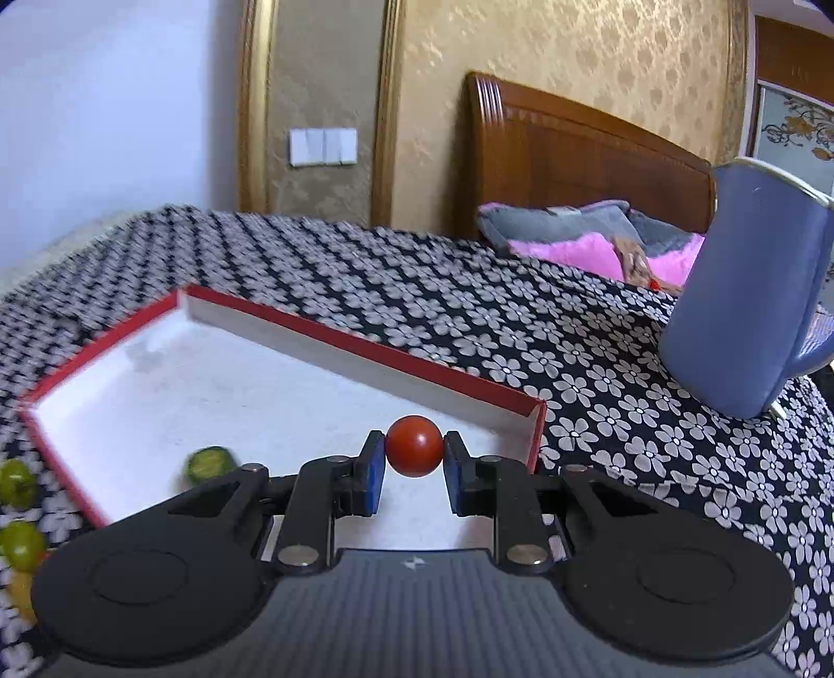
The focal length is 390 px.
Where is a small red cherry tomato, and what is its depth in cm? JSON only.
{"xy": [414, 447], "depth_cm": 12.7}
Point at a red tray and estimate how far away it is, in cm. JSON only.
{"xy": [364, 346], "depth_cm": 25.8}
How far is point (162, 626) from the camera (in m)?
0.033
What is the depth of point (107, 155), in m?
0.654
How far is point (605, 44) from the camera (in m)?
1.033
